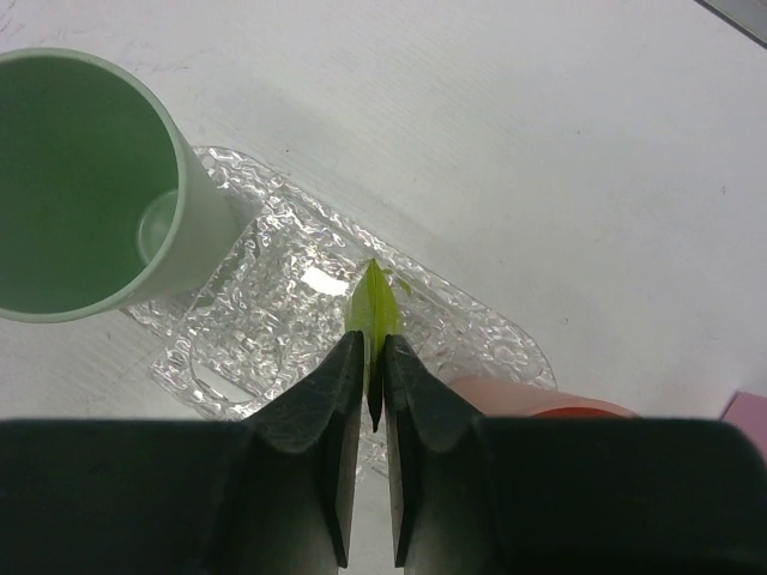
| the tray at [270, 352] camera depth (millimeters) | 277 |
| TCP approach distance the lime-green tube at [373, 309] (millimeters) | 6 |
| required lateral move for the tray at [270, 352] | left |
